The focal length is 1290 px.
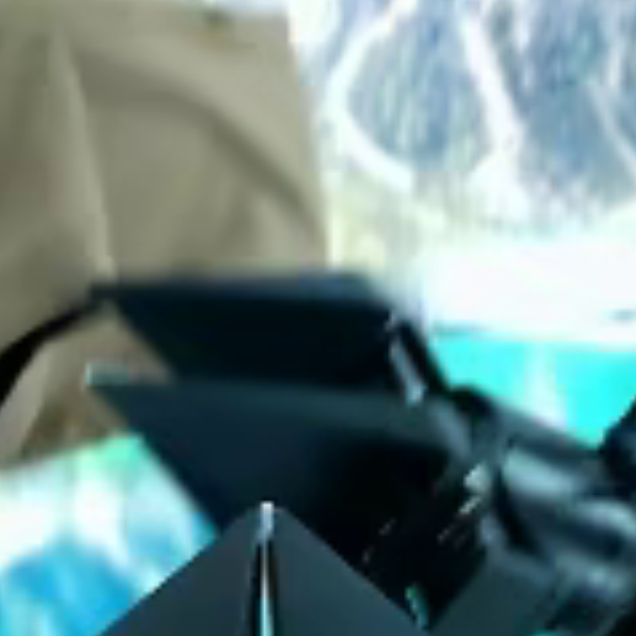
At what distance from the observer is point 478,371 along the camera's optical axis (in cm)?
69.9

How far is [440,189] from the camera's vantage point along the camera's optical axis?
0.70 meters

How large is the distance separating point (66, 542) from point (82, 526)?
0.033 feet

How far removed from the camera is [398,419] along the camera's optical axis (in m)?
0.32

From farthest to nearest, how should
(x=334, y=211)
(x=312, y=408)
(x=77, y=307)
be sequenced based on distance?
1. (x=334, y=211)
2. (x=77, y=307)
3. (x=312, y=408)

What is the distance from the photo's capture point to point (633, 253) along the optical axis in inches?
31.47

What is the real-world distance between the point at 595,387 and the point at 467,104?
0.18 meters

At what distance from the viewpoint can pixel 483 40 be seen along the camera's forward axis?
2.447ft

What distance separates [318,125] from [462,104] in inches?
4.24

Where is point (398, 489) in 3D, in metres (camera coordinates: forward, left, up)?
(0.326, -0.020, -0.043)

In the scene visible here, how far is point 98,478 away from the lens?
1.786ft

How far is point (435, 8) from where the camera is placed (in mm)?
726

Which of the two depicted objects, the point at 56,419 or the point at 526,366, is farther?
the point at 526,366

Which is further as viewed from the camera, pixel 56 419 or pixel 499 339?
pixel 499 339

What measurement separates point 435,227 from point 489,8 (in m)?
0.15

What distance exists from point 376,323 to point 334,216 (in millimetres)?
290

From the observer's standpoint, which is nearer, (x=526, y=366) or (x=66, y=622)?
(x=66, y=622)

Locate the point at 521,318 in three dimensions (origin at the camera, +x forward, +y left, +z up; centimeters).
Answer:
(72.7, -11.4, 0.0)

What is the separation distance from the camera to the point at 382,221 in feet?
2.21

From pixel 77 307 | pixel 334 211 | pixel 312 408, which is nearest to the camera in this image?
pixel 312 408

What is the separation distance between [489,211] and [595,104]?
5.05 inches

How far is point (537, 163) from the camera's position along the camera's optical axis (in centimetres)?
75.7

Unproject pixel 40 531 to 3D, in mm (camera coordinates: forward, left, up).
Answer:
(523, 115, -88)
